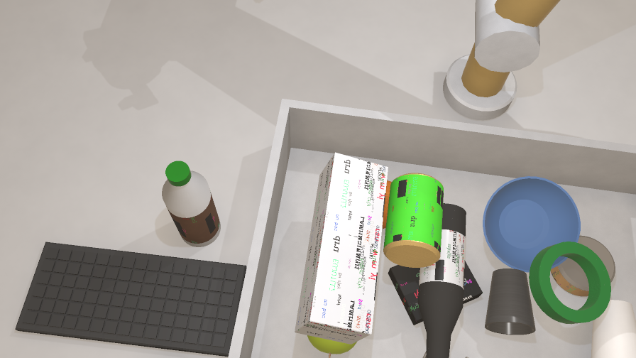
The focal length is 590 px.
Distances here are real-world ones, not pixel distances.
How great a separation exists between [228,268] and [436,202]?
313 mm

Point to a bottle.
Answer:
[190,204]

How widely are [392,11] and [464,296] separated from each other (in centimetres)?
56.1

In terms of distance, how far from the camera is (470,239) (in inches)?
35.43

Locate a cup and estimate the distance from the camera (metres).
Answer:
(510, 303), 0.791 metres

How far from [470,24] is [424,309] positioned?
1.907 feet

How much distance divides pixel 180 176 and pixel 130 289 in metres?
0.21

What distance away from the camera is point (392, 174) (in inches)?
37.33

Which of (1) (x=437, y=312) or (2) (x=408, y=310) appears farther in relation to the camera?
(2) (x=408, y=310)

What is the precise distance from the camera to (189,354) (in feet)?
2.67

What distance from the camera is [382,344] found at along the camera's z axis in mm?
824

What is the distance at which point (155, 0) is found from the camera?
111.1cm

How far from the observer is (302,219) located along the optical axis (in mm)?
909

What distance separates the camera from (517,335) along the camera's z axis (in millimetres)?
834

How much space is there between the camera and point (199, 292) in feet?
2.75

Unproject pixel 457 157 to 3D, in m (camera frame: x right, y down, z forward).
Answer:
(0.218, -0.034, 0.919)

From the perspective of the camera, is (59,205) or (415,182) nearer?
(415,182)

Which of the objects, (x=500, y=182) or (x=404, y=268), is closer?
(x=404, y=268)

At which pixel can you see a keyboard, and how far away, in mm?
(133, 299), 831 mm

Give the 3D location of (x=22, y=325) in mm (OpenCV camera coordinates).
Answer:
(-409, 203, 813)
